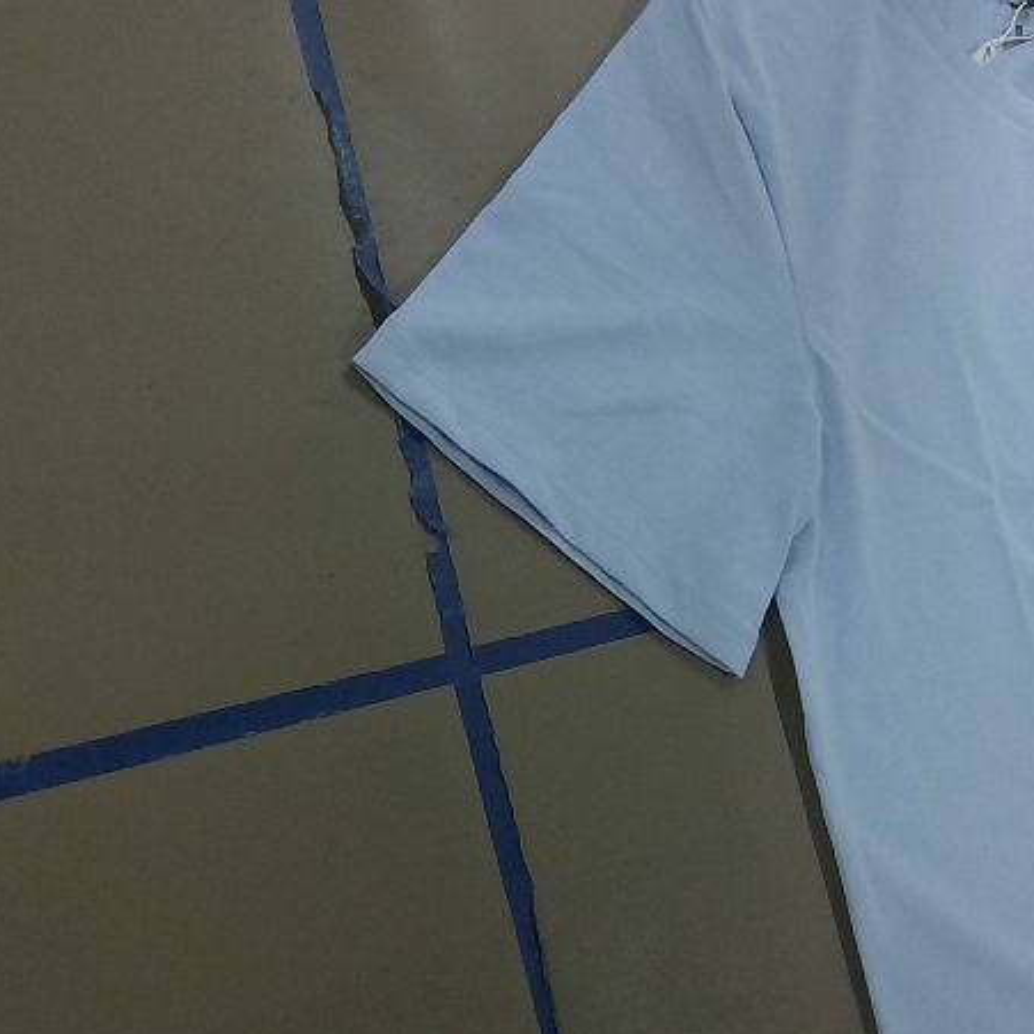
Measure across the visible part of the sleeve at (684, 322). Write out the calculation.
True size ≈ 15.8 cm
Endpoints: (512, 179), (818, 435)
Apparent size = √((818 - 512)² + (435 - 179)²) = 399 px
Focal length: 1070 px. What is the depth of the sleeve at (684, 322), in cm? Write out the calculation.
Depth = focal length × true size / apparent size = 1070 × 15.8 / 399 = 42.4 cm
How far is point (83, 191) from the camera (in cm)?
32.5
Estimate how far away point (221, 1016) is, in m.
0.30
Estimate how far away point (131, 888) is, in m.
0.29
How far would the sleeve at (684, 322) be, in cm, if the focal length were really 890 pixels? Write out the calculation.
Depth = focal length × true size / apparent size = 890 × 15.8 / 399 = 35.2 cm
